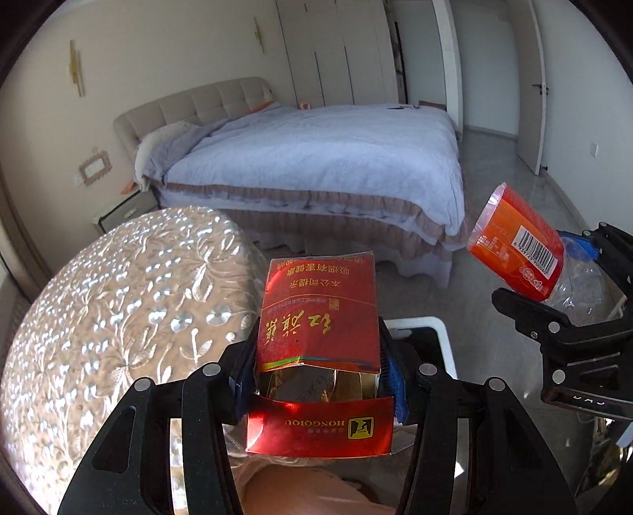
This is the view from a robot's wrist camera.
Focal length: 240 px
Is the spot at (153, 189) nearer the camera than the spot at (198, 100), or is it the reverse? spot at (153, 189)
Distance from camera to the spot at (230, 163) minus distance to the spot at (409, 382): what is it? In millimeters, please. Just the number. 907
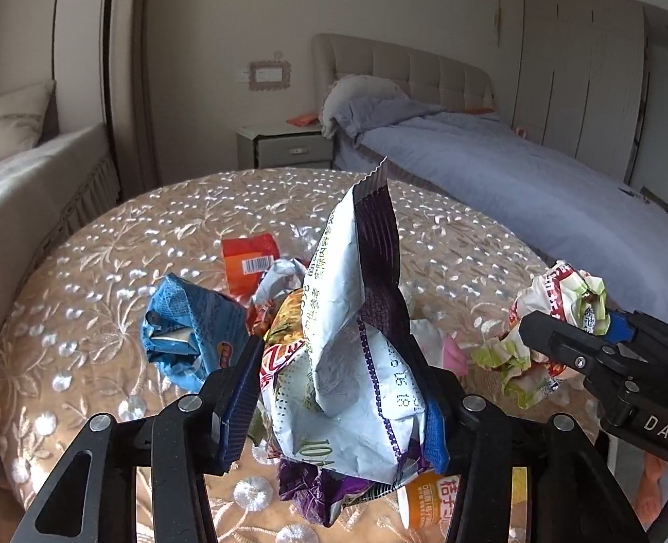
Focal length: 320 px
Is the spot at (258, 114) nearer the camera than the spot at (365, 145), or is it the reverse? spot at (365, 145)
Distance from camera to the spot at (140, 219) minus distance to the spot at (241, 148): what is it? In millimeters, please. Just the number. -1283
